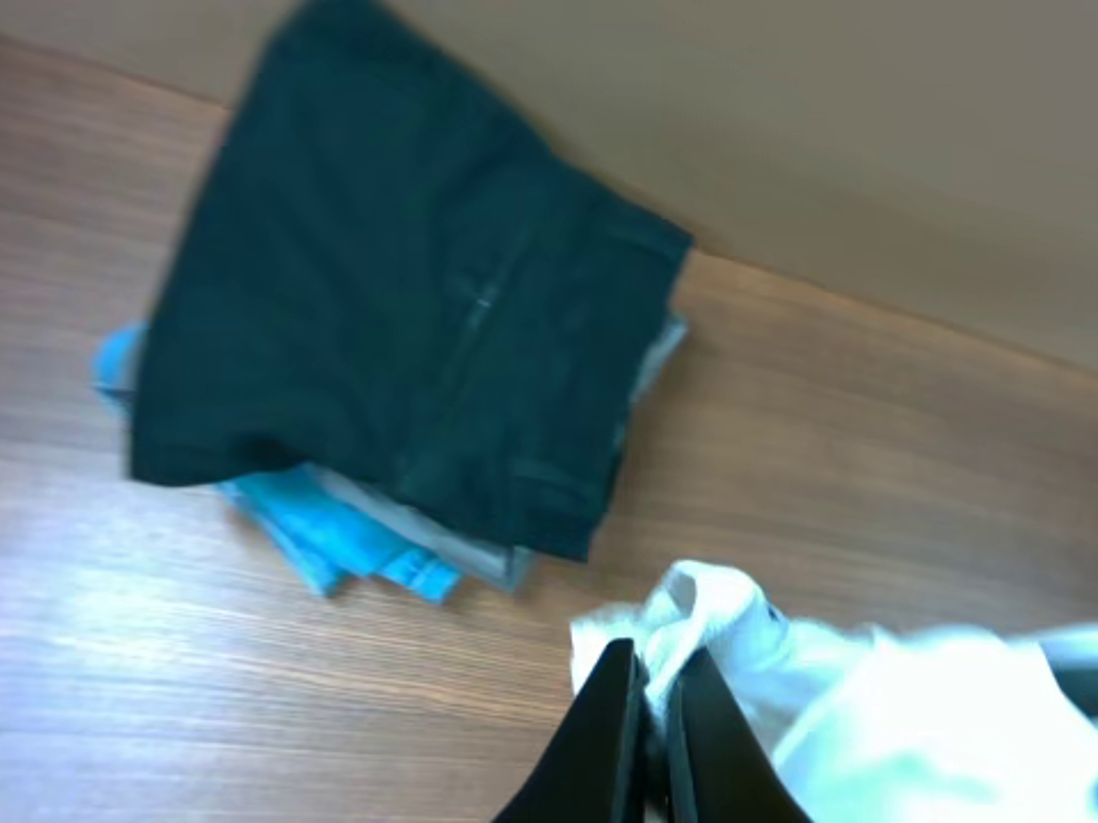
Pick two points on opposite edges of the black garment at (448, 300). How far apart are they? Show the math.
Real size ~ 24.5 cm
Endpoints: (190, 220), (640, 360)
Size in the image = sqrt((640 - 190)**2 + (360 - 220)**2) = 471 px
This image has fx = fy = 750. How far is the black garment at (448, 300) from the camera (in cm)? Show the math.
Distance from the camera = focal length * real size / size in the image = 750 * 24.5 / 471 = 39.0 cm
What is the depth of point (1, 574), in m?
0.397
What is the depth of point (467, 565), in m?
0.415
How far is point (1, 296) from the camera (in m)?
0.446
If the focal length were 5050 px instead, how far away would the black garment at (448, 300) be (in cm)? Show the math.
Distance from the camera = focal length * real size / size in the image = 5050 * 24.5 / 471 = 262.7 cm
